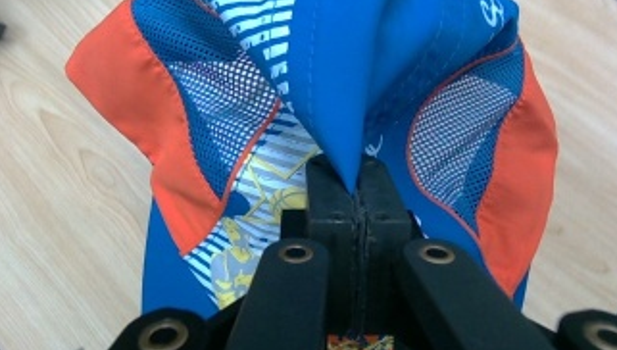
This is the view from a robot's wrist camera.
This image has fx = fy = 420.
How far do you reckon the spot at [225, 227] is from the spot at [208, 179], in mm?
17 mm.
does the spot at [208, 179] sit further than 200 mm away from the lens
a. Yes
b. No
b. No
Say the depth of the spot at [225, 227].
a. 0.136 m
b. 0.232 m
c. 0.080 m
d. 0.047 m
a. 0.136 m
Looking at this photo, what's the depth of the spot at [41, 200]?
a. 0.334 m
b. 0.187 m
a. 0.334 m
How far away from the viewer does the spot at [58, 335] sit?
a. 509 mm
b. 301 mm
b. 301 mm
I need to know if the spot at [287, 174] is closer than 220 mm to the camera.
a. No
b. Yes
b. Yes
